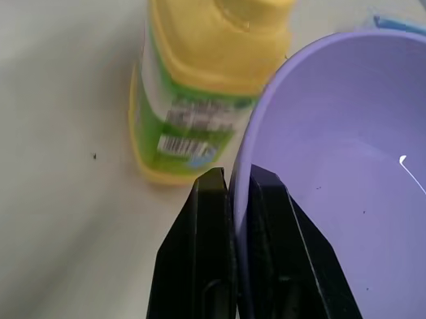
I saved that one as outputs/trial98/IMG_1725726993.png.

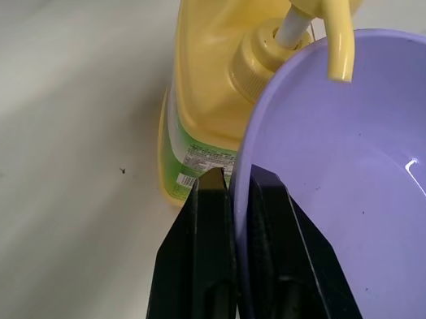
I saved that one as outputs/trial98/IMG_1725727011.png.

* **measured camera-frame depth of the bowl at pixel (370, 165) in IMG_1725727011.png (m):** 0.133
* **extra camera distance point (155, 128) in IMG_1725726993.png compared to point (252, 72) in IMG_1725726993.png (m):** 0.043
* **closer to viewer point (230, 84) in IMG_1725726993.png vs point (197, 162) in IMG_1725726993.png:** point (230, 84) in IMG_1725726993.png
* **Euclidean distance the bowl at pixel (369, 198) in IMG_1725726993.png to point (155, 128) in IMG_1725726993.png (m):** 0.106
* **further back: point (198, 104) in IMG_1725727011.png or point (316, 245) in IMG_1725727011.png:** point (198, 104) in IMG_1725727011.png
